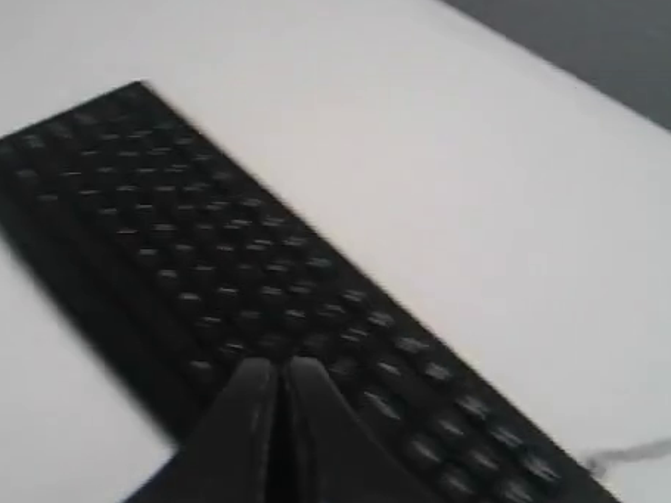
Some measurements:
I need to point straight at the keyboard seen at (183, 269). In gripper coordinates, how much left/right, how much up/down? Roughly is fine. left: 46mm / down: 78mm
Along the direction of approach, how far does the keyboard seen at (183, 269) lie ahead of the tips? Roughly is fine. 272mm
